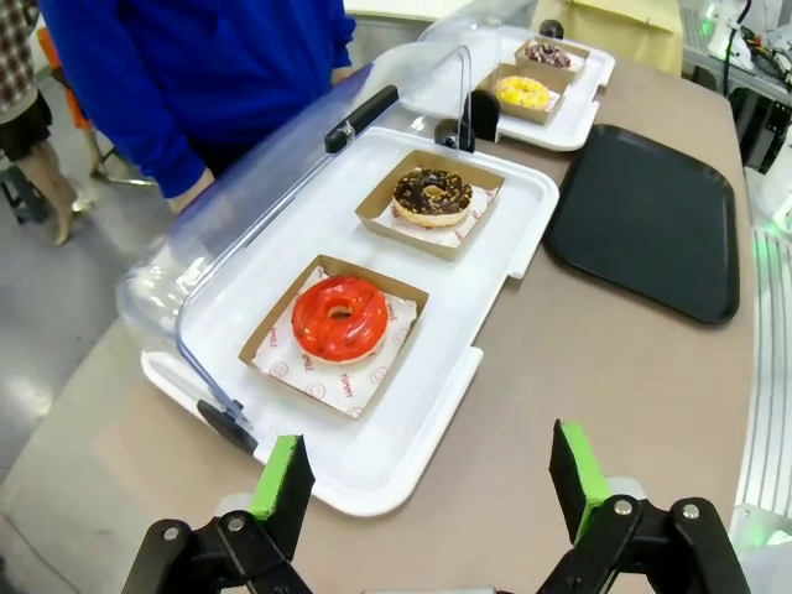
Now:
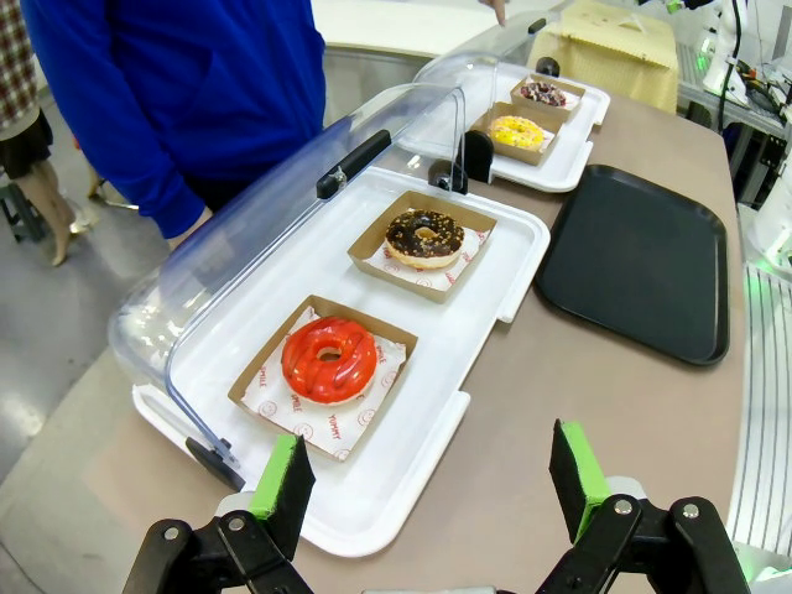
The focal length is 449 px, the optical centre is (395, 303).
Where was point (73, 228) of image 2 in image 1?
[75, 206]
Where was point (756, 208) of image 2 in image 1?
[763, 172]
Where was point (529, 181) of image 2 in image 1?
[536, 140]
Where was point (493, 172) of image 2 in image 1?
[499, 131]
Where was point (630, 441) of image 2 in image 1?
[642, 397]
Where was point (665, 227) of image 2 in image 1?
[672, 186]
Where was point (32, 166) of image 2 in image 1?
[33, 147]
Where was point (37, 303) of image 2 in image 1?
[42, 283]
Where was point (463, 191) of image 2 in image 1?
[470, 149]
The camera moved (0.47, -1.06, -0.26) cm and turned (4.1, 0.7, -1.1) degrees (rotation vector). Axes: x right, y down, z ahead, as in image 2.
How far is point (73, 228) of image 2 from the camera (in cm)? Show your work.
In image 1: (75, 206)
Lens distortion: too large to triangulate
Depth by eye ≈ 212.8 cm
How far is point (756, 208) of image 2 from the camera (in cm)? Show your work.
In image 1: (763, 172)
Lens distortion: too large to triangulate
Depth by eye ≈ 162.0 cm
